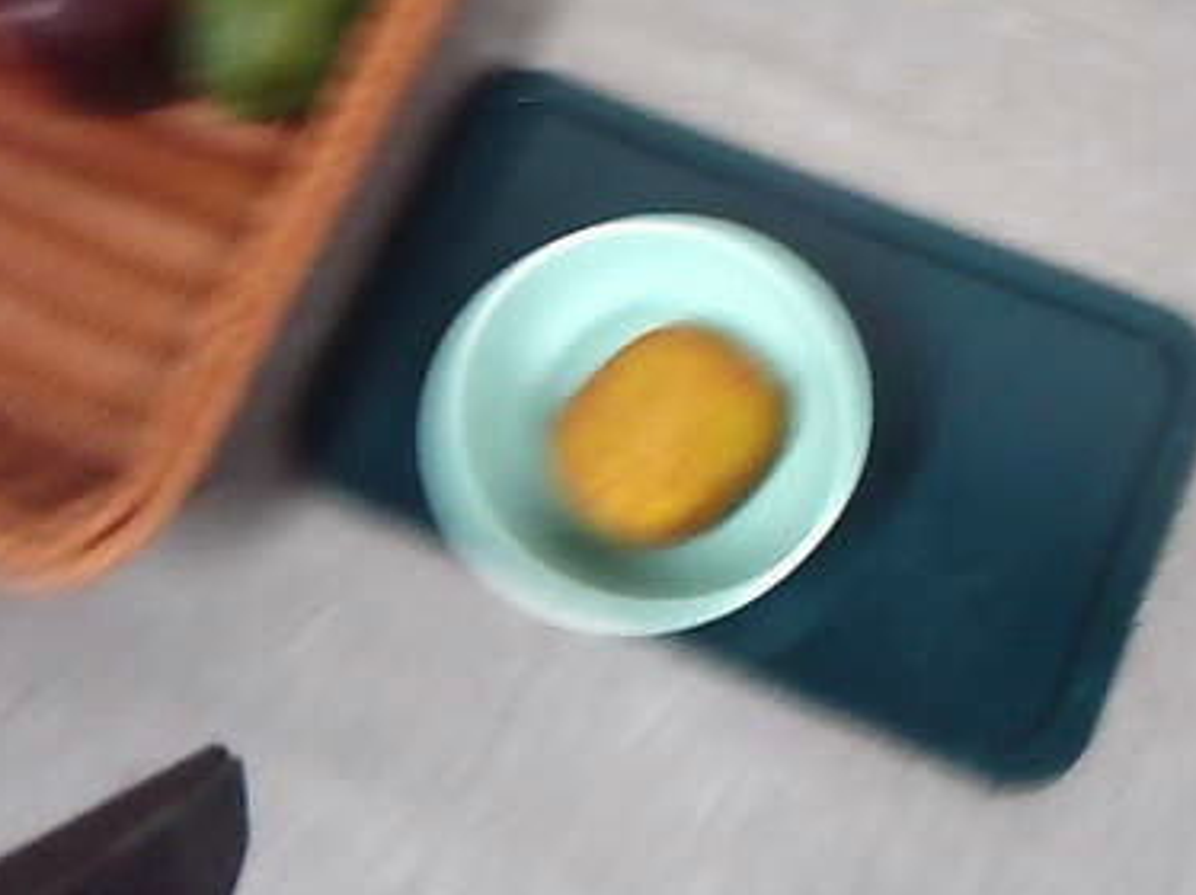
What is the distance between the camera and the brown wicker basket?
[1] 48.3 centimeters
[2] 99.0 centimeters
[1] 48.3 centimeters
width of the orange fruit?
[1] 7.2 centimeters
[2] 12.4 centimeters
[1] 7.2 centimeters
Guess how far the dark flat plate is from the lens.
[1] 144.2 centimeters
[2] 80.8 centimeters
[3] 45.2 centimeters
[3] 45.2 centimeters
